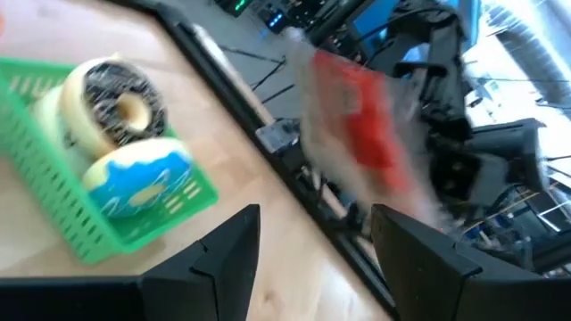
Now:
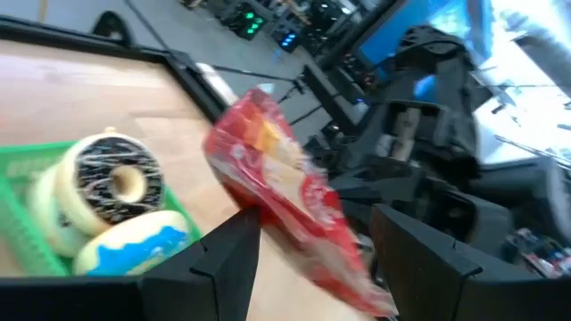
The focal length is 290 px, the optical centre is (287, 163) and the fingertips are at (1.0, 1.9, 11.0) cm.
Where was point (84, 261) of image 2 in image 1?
[92, 177]
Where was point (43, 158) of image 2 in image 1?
[46, 78]
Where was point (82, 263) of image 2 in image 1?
[91, 179]
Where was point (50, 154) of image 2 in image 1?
[53, 75]
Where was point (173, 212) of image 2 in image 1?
[179, 142]
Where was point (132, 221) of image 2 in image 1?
[140, 144]
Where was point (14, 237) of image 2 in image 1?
[17, 153]
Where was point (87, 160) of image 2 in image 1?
[93, 81]
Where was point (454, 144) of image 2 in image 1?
[449, 107]
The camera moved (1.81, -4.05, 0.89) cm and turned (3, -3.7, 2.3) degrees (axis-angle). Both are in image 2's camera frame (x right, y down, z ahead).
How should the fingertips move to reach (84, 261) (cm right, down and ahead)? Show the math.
Same point in image 1: (92, 177)
Lens distortion: small
With the camera's turn undone = (92, 177) rotated by (-3, 3.7, -2.3) degrees = (118, 199)
Parallax in y = 199 − 261 = -62 px
Pixels from centre = 199 − 163 = 36 px
Depth = (focal length × move down − pixels from centre × move ahead) / parallax = (290 × (-4.05) − 36 × 0.89) / (-62) = (-1174.5 − 32.04) / (-62) = -1206.54 / (-62) = 19.5 cm
Right of the camera ≈ -13.9 cm
Down from the camera ≈ 6.6 cm
Offset = (right, down, depth) − fingertips = (-13.9, 6.6, 19.5) − (1.0, 1.9, 11.0) = (-14.9, 4.7, 8.5) cm
Between the fingers? no
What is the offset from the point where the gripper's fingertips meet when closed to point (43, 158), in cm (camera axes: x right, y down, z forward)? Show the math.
Same point in image 1: (46, 78)
Lens distortion: small
With the camera's turn undone = (46, 78) rotated by (-3, 3.7, -2.3) degrees = (76, 107)
Parallax in y = 107 − 158 = -51 px
Pixels from centre = 107 − 163 = -56 px
Depth = (focal length × move down − pixels from centre × move ahead) / parallax = (290 × (-4.05) − (-56) × 0.89) / (-51) = (-1174.5 − (-49.84)) / (-51) = -1124.66 / (-51) = 22.1 cm
Right of the camera ≈ -18.9 cm
Down from the camera ≈ -0.4 cm
Offset = (right, down, depth) − fingertips = (-18.9, -0.4, 22.1) − (1.0, 1.9, 11.0) = (-19.9, -2.3, 11.1) cm
Between the fingers? no
